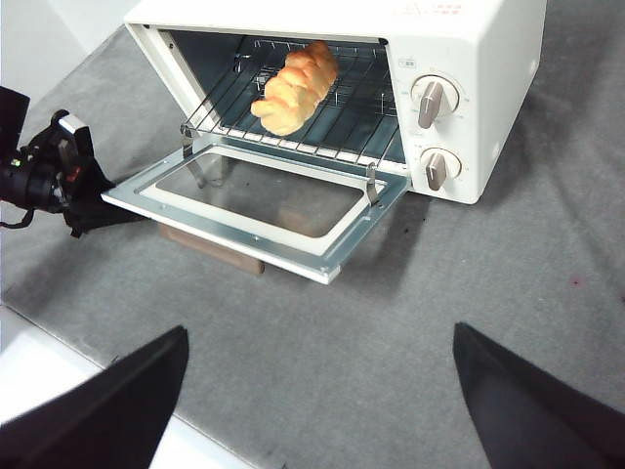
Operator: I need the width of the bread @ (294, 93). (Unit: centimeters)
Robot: About 4.9 centimeters.
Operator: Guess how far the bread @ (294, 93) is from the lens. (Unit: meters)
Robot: About 0.428 meters.
